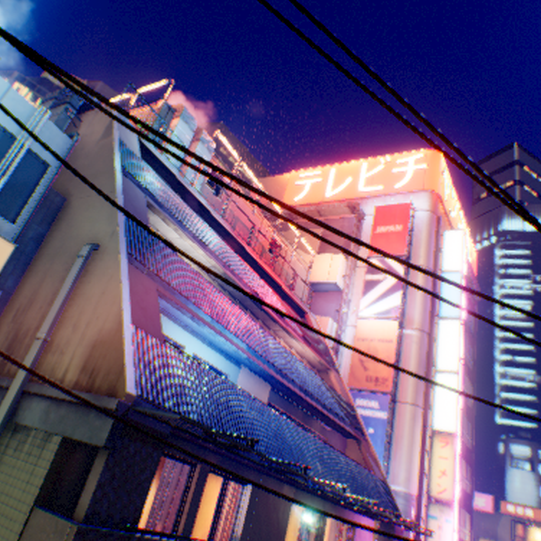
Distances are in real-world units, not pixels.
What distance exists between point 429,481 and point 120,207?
89.8 feet

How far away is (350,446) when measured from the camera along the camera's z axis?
77.9ft

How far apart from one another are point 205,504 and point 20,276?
772 centimetres

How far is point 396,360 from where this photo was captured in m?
28.7

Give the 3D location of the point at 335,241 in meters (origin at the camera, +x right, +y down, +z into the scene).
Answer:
(4.95, -2.41, 35.50)

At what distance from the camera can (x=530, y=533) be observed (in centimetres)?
4311

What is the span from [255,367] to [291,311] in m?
7.16

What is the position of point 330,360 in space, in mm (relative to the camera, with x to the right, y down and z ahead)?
(3167, 4732, 25561)

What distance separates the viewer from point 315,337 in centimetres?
2546

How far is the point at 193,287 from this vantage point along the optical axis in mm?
13571

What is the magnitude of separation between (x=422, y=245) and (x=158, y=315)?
24.8 meters

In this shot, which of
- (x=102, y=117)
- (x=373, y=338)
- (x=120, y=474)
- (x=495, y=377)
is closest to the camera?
(x=120, y=474)

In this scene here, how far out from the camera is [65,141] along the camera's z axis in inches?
406

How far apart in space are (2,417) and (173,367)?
3.41 m

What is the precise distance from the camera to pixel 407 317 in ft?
97.6

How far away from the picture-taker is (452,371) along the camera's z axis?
2868 cm

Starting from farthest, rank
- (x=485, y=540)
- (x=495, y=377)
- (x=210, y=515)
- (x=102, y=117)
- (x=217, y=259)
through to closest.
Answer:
(x=495, y=377) > (x=485, y=540) > (x=217, y=259) > (x=102, y=117) > (x=210, y=515)

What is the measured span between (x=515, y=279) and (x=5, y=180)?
87.1m

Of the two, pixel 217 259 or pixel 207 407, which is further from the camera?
pixel 217 259

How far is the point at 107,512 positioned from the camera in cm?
794

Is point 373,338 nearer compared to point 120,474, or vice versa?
point 120,474

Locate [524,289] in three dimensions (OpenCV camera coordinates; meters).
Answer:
(42.76, 2.87, 80.46)

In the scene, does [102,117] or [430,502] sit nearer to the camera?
[102,117]
